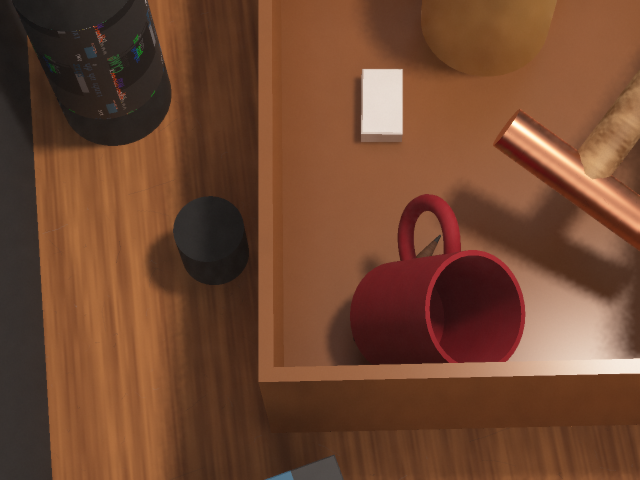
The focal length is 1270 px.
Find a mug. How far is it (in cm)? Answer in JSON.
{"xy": [459, 301], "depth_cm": 78.8}
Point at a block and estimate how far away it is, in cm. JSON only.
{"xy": [381, 105], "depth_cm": 85.3}
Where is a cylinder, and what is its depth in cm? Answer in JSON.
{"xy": [211, 240], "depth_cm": 79.2}
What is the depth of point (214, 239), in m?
0.792
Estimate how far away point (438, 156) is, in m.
0.854
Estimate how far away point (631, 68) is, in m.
0.875
